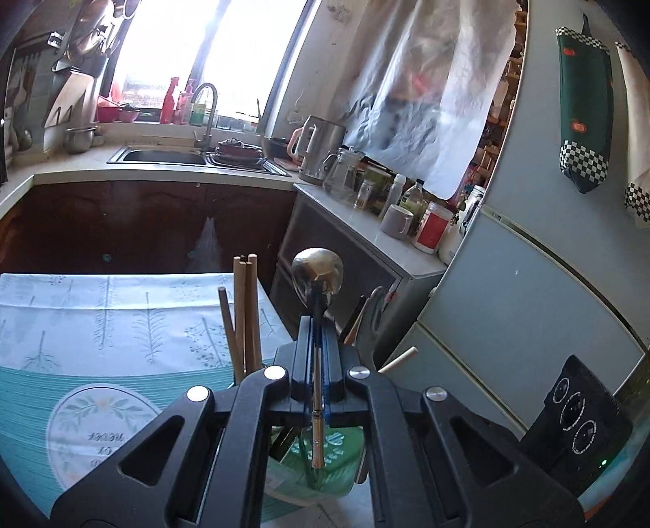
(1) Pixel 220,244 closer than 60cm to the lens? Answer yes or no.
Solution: no
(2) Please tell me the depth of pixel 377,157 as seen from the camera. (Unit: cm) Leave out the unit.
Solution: 104.4
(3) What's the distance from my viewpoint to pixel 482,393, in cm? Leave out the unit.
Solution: 40.8
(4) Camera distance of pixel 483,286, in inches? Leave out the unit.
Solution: 17.4
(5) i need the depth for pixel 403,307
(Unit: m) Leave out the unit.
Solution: 0.625
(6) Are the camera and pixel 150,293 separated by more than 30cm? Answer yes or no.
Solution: yes
